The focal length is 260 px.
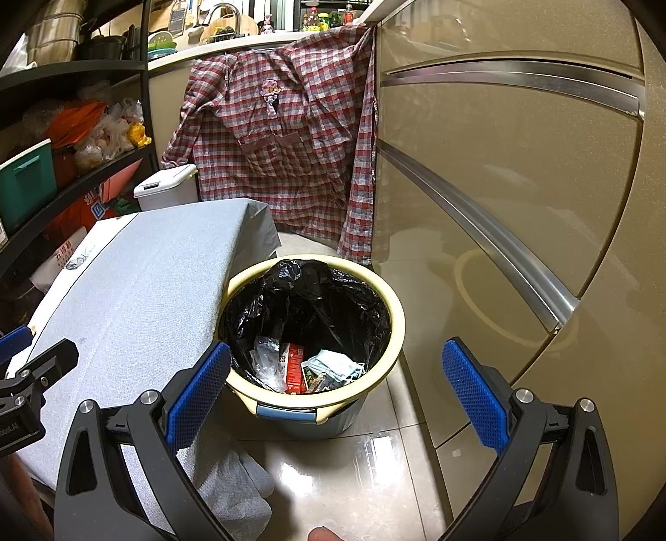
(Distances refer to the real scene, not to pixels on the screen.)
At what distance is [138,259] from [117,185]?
53.2cm

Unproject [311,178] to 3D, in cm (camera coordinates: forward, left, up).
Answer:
(88.5, 7.5, 32.6)

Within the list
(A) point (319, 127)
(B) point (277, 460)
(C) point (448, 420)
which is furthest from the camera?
(A) point (319, 127)

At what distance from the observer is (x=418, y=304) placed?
1.439 ft

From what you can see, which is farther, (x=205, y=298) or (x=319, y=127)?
(x=319, y=127)

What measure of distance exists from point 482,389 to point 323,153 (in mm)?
709

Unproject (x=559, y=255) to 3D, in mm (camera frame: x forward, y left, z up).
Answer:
(143, -172, 11)

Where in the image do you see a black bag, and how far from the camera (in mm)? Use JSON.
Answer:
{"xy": [305, 297], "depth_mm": 421}

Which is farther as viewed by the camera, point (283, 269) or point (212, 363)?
point (283, 269)

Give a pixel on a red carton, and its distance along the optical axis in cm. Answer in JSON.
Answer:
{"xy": [294, 366], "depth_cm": 48.3}

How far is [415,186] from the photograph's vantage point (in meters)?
0.407

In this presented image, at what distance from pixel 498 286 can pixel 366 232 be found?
50.8 cm

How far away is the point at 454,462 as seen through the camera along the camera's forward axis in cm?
28.4

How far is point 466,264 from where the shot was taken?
0.284 meters

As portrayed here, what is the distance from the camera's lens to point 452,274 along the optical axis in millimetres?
319

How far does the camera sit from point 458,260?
30.1cm

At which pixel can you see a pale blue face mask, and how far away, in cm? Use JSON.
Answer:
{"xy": [336, 366], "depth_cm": 47.1}

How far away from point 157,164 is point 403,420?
1232mm

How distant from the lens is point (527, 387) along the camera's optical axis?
171 millimetres

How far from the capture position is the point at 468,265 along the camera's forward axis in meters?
0.278

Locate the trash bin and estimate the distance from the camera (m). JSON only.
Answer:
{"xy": [312, 332], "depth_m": 0.484}
